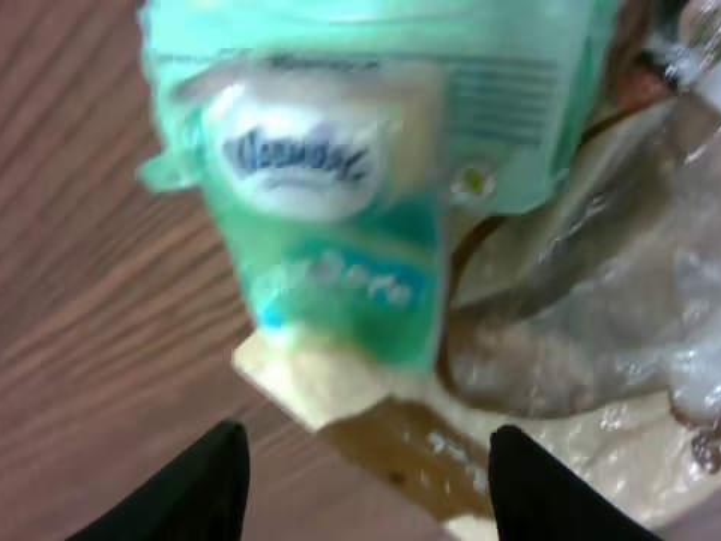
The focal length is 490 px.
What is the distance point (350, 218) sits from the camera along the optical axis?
107 mm

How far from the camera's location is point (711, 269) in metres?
0.120

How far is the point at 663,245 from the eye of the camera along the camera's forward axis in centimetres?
12.0

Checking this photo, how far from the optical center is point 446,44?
0.102 metres

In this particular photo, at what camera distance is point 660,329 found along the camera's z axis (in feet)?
0.436

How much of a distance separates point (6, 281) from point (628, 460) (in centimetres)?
23.8

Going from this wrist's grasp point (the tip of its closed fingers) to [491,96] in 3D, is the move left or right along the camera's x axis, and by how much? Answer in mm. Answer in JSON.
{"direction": "right", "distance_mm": 26}

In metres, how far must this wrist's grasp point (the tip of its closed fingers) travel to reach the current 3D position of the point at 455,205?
0.058

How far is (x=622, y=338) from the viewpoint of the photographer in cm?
13.7

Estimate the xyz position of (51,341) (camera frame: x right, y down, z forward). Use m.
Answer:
(-0.127, 0.029, 0.203)

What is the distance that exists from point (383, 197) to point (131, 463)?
19.2 centimetres

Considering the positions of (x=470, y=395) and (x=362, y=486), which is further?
(x=362, y=486)

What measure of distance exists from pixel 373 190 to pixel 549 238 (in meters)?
0.058

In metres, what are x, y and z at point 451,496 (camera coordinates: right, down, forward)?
(0.035, 0.086, 0.184)

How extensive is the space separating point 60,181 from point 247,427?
11.6cm

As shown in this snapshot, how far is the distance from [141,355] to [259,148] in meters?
0.130

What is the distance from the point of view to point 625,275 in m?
0.127

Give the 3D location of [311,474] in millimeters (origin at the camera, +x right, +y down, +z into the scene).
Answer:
(-20, 86, 206)

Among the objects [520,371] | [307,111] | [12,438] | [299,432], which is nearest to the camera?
[307,111]

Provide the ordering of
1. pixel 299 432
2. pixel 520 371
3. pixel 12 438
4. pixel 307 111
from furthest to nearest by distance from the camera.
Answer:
pixel 12 438
pixel 299 432
pixel 520 371
pixel 307 111

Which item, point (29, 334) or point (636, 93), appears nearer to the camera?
point (636, 93)

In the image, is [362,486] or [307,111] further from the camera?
[362,486]

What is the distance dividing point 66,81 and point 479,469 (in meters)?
0.190

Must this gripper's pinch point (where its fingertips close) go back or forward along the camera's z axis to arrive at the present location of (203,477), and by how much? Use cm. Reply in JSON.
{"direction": "back", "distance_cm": 2.3}

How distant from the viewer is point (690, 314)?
0.422ft

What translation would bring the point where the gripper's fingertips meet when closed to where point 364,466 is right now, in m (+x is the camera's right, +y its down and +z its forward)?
(-0.001, 0.042, 0.095)

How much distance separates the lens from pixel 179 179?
143mm
